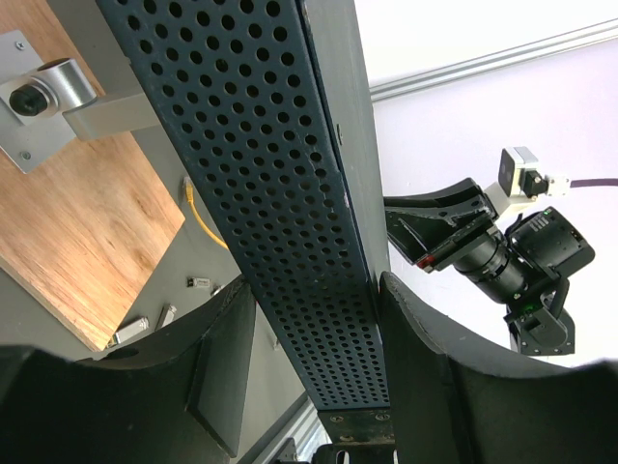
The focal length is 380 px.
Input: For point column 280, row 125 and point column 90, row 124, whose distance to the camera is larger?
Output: I think point column 90, row 124.
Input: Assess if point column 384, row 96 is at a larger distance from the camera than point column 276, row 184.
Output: yes
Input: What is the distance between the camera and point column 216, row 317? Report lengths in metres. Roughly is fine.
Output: I'd estimate 0.10 m.
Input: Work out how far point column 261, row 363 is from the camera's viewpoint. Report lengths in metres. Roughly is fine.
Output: I'd say 0.71 m.
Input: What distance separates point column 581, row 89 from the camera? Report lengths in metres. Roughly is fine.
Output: It's about 0.86 m away.
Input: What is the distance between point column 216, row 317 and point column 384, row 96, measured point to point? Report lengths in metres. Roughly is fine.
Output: Roughly 0.94 m in a straight line.
